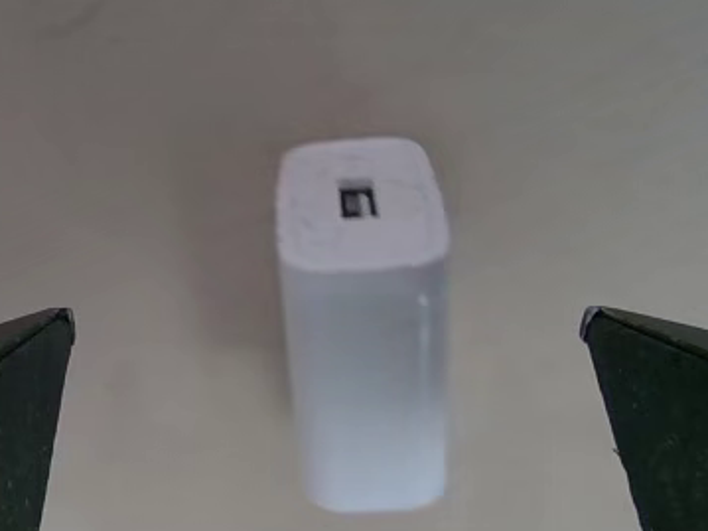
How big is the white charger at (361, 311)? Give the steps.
Real size ≈ 5.9 cm
Endpoints: (361, 139), (361, 512)
Apparent size = 512 − 139 = 373 px
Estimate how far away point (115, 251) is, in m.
0.124
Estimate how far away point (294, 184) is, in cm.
10.9
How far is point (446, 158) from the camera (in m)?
0.114
